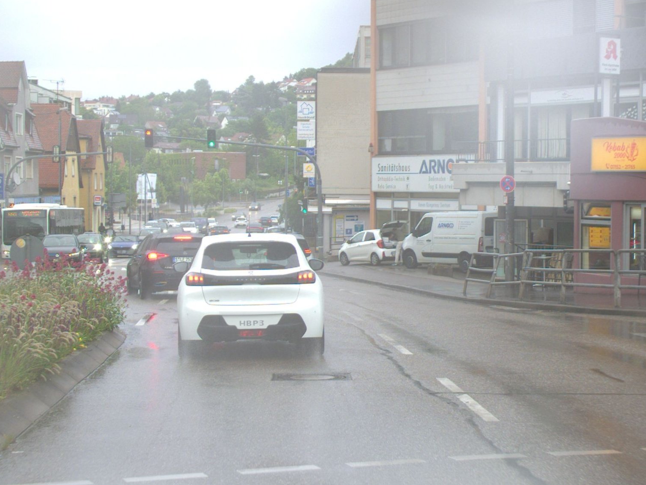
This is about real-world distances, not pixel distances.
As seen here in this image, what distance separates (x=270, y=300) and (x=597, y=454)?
21.0 ft

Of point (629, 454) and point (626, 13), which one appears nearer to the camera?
point (629, 454)

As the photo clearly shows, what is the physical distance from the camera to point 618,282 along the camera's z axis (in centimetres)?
3014

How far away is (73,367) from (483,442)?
191 inches

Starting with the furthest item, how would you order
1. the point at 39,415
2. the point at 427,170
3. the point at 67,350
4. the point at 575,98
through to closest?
1. the point at 427,170
2. the point at 575,98
3. the point at 67,350
4. the point at 39,415

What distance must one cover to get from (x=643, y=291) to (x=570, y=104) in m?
22.1

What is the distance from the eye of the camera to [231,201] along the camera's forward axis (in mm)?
15910

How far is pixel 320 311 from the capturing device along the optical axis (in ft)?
52.6

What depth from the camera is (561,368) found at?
52.5 ft

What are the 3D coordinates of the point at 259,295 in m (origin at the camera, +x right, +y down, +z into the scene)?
(-0.69, 0.58, 15.93)

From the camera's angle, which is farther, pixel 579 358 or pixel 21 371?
pixel 579 358

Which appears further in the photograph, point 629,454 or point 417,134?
point 417,134

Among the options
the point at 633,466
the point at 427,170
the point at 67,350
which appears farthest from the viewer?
the point at 427,170

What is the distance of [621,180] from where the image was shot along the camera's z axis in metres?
29.9

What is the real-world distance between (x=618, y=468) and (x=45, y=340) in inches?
231

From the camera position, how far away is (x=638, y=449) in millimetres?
10375

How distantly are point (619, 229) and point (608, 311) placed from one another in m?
4.78

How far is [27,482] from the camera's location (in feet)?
30.0

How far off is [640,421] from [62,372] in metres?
5.07

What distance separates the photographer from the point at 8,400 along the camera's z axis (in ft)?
36.8

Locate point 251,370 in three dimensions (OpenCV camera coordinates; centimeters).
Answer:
(-78, 138, 1593)

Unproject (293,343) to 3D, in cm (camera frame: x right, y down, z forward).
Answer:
(-32, 109, 1595)

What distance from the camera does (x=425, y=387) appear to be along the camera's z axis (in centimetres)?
1425
